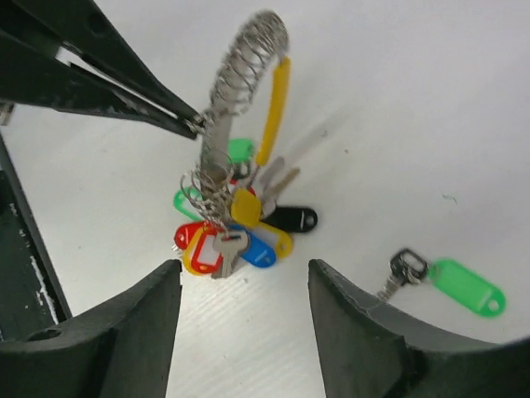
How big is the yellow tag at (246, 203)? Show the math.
Physical span ≈ 2.3 cm
Edges: (243, 224), (249, 192)
Span in pixels = √((249 − 243)² + (224 − 192)²) = 33 px
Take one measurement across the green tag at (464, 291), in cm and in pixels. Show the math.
Physical span ≈ 2.2 cm
Edges: (458, 301), (476, 273)
Span in pixels = √((476 − 458)² + (301 − 273)²) = 33 px
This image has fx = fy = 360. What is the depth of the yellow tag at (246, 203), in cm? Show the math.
Distance = focal length × physical span ÷ span in pixels = 360 × 2.3 ÷ 33 = 25.1 cm
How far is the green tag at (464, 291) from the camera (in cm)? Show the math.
Distance = focal length × physical span ÷ span in pixels = 360 × 2.2 ÷ 33 = 24.0 cm
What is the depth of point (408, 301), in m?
0.245
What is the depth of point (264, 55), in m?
0.191
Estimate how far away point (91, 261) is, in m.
0.329
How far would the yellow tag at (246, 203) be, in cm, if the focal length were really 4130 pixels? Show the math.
Distance = focal length × physical span ÷ span in pixels = 4130 × 2.3 ÷ 33 = 287.8 cm
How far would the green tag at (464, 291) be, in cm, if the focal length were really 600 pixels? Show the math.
Distance = focal length × physical span ÷ span in pixels = 600 × 2.2 ÷ 33 = 40.0 cm
